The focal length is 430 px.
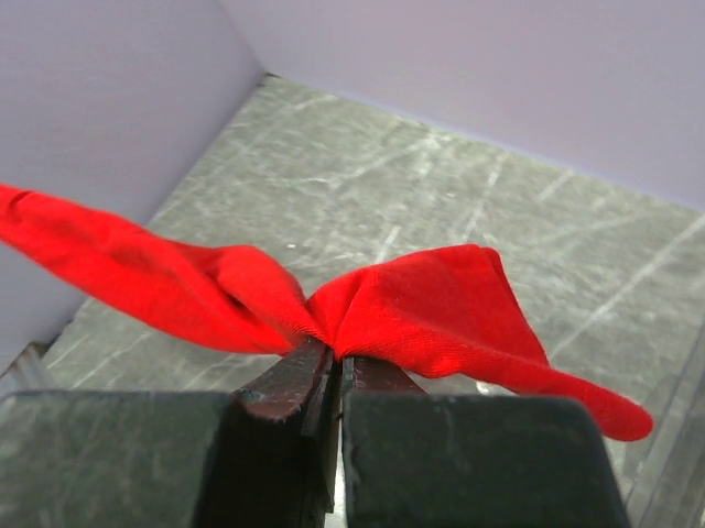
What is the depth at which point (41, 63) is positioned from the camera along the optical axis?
654 millimetres

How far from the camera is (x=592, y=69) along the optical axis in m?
0.410

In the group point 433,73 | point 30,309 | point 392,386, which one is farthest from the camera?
point 30,309

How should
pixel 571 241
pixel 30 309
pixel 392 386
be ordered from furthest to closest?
pixel 30 309 → pixel 571 241 → pixel 392 386

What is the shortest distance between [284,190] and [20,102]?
0.418 metres

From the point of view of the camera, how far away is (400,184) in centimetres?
64.1

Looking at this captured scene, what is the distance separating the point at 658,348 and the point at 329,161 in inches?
20.40

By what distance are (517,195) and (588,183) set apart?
0.085 m

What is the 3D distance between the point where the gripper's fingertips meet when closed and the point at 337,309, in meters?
0.022

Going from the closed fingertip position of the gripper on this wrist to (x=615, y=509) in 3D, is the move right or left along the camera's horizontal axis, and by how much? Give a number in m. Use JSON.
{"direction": "right", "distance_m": 0.022}

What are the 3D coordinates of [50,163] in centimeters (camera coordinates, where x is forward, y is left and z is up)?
(71.6, 51.9, 16.5)

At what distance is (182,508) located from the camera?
2.9cm

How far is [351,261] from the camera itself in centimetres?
61.6

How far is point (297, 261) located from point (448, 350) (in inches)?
21.63

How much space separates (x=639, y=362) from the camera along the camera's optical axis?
43.2 centimetres

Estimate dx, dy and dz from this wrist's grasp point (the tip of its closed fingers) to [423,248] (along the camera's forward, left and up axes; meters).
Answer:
(0.433, -0.089, 0.037)

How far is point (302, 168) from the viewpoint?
2.408ft

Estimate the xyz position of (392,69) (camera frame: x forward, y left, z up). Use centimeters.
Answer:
(61.9, -4.6, 27.6)

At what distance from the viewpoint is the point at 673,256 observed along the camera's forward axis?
460mm

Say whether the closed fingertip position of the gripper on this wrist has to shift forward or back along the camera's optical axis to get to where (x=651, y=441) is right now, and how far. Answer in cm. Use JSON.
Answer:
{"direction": "forward", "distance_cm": 25.2}

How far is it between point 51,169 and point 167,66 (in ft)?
0.889

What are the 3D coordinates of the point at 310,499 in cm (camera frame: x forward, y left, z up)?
(7.1, 0.8, -3.9)

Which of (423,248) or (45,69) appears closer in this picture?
(423,248)

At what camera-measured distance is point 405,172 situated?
646mm

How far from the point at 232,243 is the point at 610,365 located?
0.565 metres

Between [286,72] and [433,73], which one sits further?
[286,72]

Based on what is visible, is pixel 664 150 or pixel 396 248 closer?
pixel 664 150
